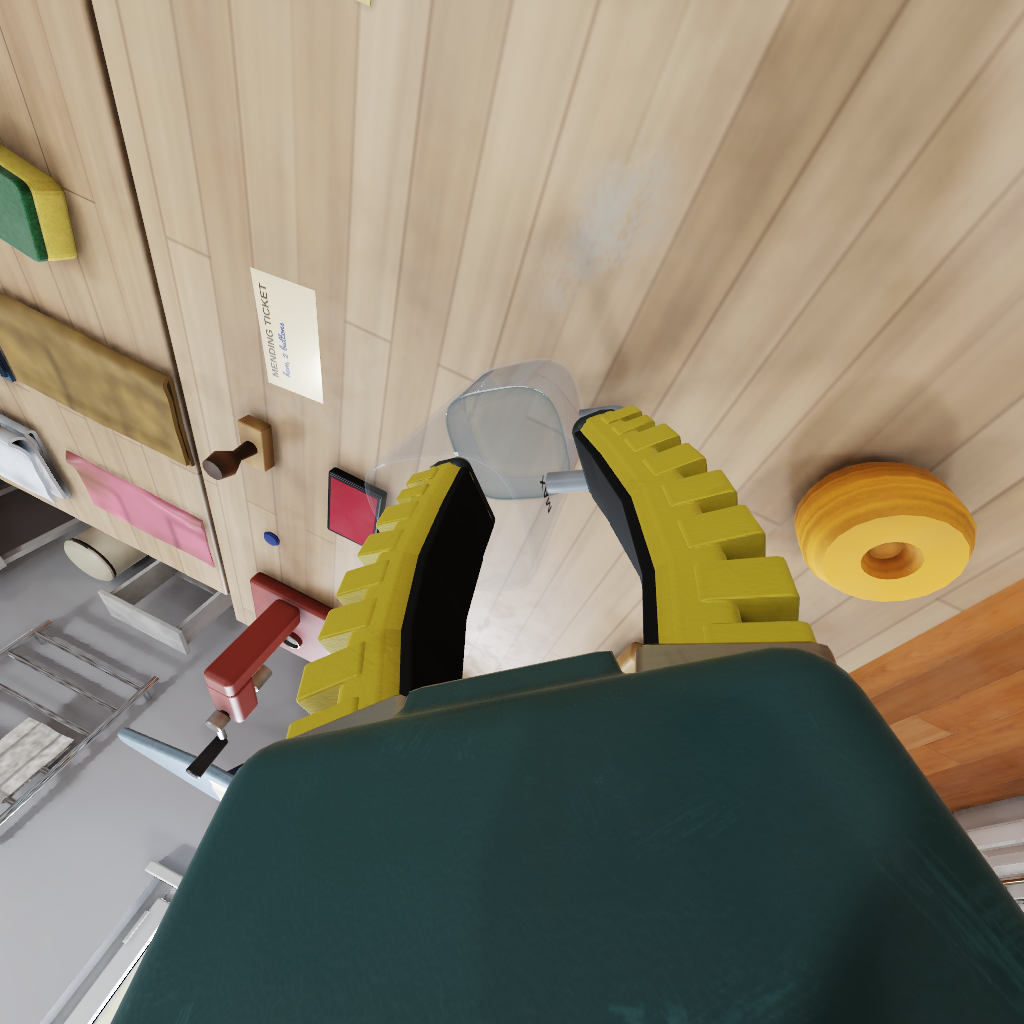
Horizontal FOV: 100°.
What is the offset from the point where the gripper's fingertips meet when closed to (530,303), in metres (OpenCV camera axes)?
(0.006, -0.132, 0.150)

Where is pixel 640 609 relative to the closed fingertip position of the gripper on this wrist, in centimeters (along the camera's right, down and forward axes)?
(12.2, 10.7, 28.3)

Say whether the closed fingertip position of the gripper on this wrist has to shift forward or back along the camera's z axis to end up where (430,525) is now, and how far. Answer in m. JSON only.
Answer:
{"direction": "back", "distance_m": 0.026}

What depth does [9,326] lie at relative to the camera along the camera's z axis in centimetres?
47.0

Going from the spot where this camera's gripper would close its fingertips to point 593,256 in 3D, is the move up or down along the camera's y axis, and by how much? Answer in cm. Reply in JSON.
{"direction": "up", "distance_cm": 14.7}

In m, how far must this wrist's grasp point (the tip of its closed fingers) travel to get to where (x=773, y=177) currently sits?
0.219

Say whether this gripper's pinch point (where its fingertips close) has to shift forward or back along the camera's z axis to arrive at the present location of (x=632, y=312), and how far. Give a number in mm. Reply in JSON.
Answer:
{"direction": "forward", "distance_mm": 133}

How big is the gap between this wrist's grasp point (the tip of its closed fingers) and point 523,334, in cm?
20.1

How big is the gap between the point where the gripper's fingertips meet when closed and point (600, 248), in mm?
197

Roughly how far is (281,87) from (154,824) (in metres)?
2.272

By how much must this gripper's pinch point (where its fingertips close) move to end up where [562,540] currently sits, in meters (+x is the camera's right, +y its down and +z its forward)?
(0.042, 0.037, 0.263)

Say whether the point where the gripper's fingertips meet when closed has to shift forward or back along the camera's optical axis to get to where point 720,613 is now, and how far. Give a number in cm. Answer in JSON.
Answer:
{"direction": "back", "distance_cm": 7.7}

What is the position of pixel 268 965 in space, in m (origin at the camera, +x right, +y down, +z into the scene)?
(-0.022, 0.041, 0.038)

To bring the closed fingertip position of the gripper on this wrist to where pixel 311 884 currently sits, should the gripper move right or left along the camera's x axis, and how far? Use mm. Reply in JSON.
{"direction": "left", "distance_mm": 26}

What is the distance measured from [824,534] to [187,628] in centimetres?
232.7

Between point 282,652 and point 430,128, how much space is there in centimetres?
238.0

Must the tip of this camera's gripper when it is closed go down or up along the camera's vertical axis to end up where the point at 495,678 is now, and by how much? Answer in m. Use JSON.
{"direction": "down", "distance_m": 0.034}

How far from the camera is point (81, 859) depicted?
146.5 cm

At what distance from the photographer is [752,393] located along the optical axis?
27.8cm

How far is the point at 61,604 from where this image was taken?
6.532ft
